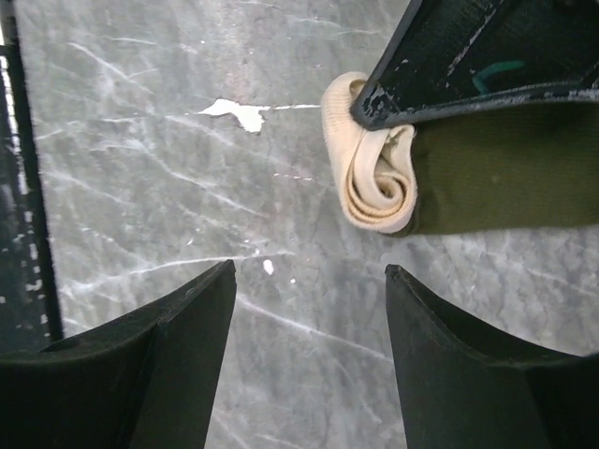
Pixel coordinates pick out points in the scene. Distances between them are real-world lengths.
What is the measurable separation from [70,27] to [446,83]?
0.658ft

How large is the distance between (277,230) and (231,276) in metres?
0.070

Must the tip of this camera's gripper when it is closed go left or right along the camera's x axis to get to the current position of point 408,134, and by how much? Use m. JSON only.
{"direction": "right", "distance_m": 0.041}

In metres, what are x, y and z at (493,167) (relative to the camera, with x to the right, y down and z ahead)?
(0.085, -0.025, 0.173)

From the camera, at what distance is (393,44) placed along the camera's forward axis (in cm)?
14.5

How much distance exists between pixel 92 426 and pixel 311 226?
6.31 inches

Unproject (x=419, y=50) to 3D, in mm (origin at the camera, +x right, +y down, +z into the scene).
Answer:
(44, -63, 144)

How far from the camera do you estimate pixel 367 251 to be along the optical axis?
0.698 feet

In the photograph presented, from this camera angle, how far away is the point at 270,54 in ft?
0.671

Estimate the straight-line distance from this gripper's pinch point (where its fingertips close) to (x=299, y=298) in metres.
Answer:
0.079

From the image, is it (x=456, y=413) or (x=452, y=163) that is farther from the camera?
(x=452, y=163)

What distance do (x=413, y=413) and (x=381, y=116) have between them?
4.32 inches

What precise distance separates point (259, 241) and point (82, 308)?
0.398ft

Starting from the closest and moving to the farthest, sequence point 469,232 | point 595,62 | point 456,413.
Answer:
point 456,413 < point 595,62 < point 469,232

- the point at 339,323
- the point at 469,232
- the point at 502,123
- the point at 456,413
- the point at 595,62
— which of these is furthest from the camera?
the point at 339,323

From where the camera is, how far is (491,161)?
172 millimetres

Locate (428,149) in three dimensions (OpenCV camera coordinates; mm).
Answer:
(57, -33, 177)

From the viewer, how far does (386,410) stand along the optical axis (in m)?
0.227

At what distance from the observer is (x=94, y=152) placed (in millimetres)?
233

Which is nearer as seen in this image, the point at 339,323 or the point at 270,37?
the point at 270,37

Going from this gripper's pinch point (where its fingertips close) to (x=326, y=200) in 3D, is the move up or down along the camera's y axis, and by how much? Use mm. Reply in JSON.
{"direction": "up", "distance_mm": 30}

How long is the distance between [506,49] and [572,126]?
0.192 ft

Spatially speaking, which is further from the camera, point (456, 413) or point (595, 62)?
point (595, 62)

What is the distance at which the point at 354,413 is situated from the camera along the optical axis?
0.231m

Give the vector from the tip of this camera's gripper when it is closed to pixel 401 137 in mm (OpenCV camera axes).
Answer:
(39, -54, 13)

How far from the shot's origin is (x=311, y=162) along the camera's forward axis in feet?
0.690

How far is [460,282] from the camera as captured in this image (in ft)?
0.677
